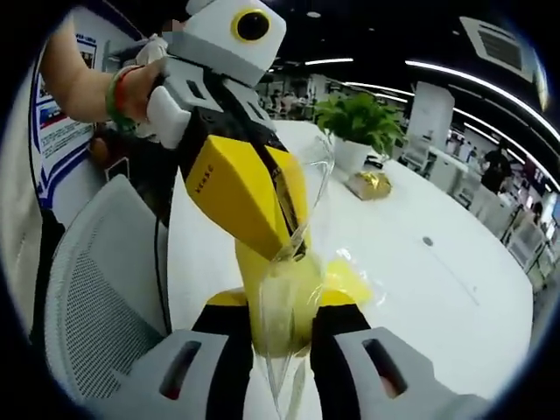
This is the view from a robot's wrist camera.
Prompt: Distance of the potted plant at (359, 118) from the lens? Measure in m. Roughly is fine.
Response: 0.55

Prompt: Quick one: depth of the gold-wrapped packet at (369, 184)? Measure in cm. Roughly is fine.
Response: 52

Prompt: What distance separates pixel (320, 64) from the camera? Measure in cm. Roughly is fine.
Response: 421

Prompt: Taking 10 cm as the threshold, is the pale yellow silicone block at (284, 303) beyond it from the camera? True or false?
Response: false

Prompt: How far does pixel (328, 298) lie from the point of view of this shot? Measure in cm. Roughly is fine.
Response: 8

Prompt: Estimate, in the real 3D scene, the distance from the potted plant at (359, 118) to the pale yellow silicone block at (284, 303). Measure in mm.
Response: 657

